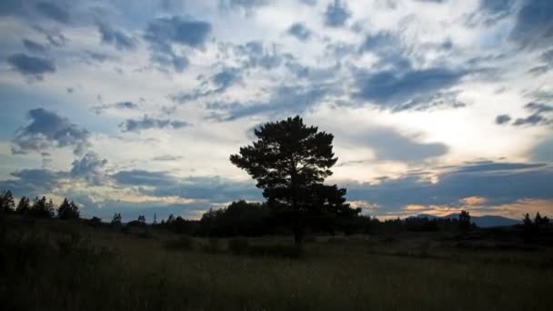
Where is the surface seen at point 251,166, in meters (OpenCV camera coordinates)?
(-2.02, 0.92, 27.80)

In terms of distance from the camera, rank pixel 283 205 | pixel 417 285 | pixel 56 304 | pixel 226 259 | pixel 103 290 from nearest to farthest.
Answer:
pixel 56 304 → pixel 103 290 → pixel 417 285 → pixel 226 259 → pixel 283 205

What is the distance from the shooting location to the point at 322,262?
640 inches

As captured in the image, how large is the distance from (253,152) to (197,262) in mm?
15648

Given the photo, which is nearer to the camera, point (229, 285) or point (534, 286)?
point (229, 285)

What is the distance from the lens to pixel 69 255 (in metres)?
7.14

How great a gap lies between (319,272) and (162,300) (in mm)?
6567

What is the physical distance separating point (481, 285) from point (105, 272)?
9926 mm

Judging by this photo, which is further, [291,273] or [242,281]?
[291,273]

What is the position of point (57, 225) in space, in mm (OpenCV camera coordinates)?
(-6295, 2028, 9898)

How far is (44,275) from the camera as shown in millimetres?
5762

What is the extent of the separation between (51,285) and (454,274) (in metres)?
12.4

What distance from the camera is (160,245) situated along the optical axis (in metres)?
24.4

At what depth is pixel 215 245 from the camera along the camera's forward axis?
23109 millimetres

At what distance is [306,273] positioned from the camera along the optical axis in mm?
10047

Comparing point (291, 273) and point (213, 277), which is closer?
point (213, 277)

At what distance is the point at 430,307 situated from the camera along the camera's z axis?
6.40 m

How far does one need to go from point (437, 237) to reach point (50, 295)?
40.8 metres

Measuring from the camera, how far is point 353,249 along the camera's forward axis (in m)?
29.2

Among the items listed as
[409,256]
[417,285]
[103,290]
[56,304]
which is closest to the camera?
[56,304]

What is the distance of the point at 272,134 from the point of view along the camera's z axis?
91.7 feet

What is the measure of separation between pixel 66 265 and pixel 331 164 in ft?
76.1

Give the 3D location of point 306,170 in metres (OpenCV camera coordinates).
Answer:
(2.46, 1.21, 27.75)
